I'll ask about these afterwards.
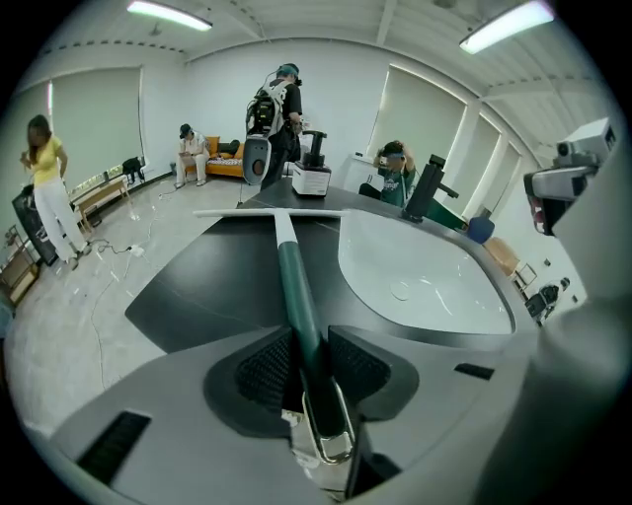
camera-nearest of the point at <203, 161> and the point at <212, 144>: point at <203, 161>
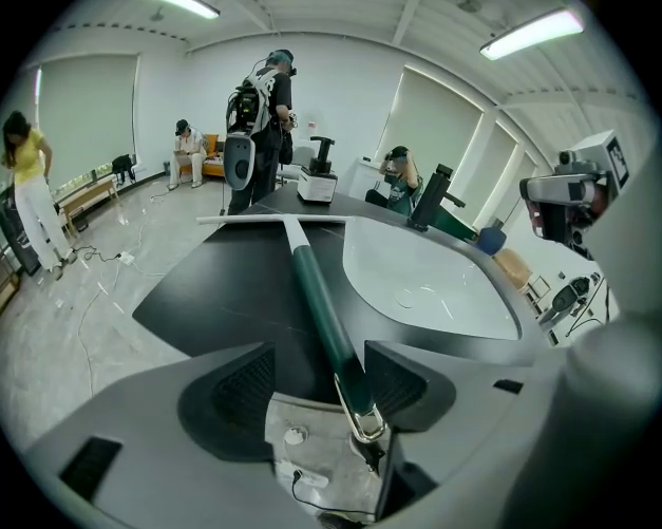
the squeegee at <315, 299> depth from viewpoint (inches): 5.2
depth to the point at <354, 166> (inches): 99.4
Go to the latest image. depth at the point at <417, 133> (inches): 81.6
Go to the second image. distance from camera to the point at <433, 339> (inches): 6.1
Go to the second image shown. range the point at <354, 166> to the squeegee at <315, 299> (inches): 118.0
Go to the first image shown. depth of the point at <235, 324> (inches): 4.2
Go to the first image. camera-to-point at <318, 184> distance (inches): 12.4
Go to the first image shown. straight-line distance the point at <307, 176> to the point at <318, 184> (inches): 1.3
